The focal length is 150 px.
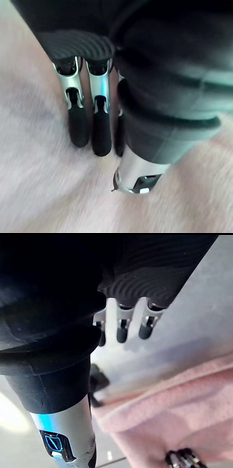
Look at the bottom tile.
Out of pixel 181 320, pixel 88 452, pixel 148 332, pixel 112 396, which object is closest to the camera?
pixel 88 452

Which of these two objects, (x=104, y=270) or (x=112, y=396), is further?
(x=112, y=396)

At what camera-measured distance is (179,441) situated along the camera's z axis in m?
0.316

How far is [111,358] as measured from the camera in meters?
0.302

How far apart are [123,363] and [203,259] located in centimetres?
21.3

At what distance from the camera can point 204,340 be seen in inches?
10.84

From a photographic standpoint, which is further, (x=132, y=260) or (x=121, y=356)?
(x=121, y=356)

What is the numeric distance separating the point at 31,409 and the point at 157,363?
261mm

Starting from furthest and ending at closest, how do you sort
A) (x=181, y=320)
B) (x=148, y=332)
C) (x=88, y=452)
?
(x=181, y=320), (x=148, y=332), (x=88, y=452)

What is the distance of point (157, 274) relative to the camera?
8.1cm

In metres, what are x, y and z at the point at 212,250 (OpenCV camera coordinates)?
(0.139, -0.147, 0.221)

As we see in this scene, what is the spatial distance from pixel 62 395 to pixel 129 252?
7.1 centimetres

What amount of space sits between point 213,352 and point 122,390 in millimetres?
196

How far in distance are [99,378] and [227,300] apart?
27.3 cm

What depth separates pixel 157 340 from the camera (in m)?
0.280

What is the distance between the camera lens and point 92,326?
0.068 metres

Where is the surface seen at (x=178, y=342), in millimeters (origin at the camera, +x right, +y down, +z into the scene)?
(116, -16, 280)

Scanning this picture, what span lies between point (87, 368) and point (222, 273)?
270mm

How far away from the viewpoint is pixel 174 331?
0.272m

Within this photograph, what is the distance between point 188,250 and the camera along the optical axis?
67 mm

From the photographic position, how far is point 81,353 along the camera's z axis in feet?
0.201

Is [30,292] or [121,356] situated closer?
[30,292]

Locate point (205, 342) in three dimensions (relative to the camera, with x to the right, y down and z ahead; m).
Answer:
(0.164, -0.016, 0.276)
